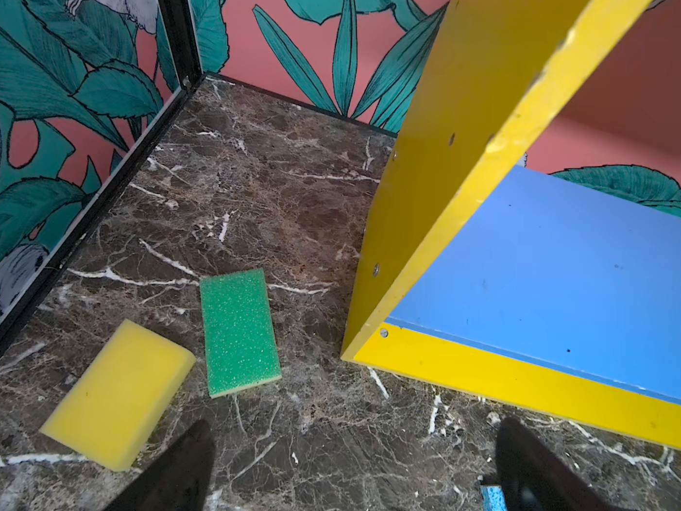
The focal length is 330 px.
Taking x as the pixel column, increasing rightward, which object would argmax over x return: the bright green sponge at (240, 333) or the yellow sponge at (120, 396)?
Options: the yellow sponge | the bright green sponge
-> the bright green sponge
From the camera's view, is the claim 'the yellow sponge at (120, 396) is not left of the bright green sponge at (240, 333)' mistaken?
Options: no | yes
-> yes
